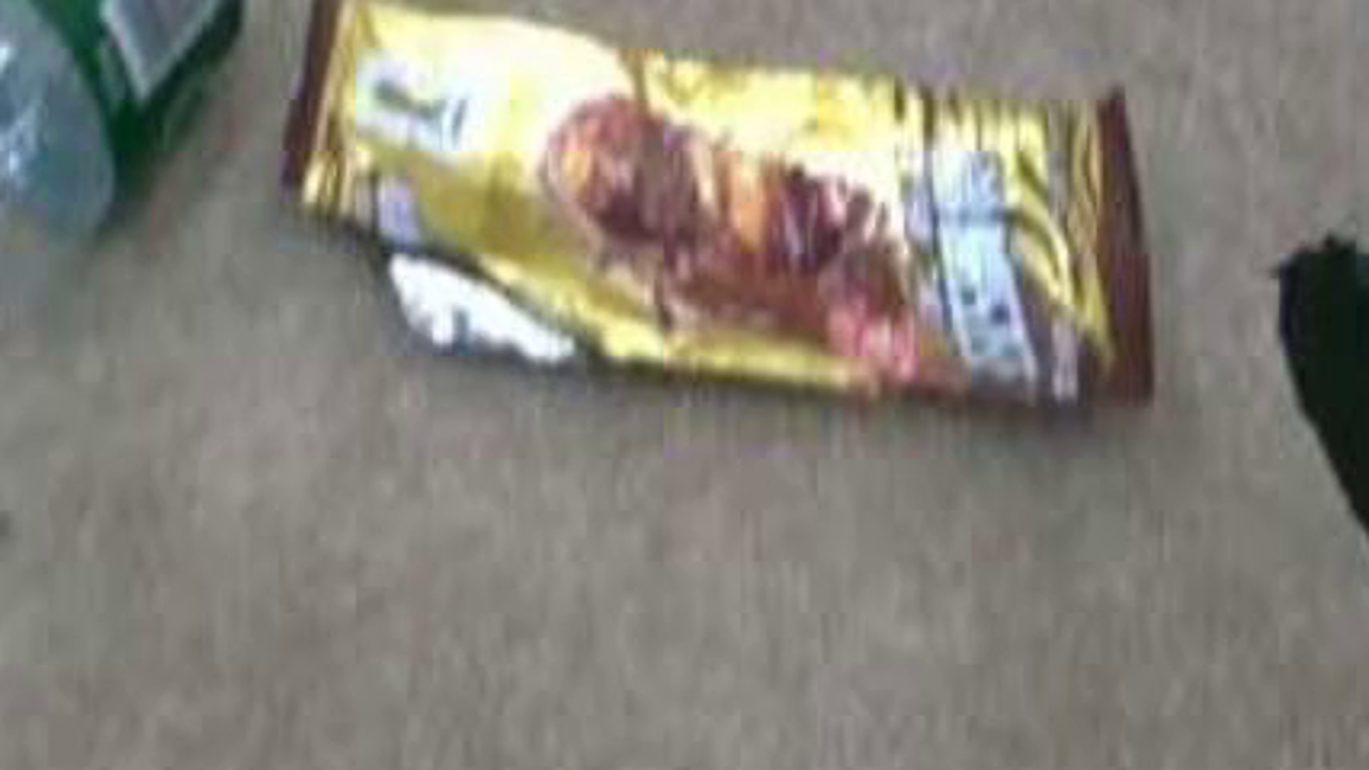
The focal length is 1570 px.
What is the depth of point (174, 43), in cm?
37.6
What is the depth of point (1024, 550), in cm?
34.7
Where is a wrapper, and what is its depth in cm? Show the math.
Location: (719, 206)
Edges: (284, 157), (1148, 274)
Size in pixels = √((1148 − 284)² + (274 − 157)²) = 872 px
Real size ≈ 20.8 cm
Distance from the camera = focal length × real size / size in pixels = 1570 × 20.8 / 872 = 37.4 cm
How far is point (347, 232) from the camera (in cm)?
39.7
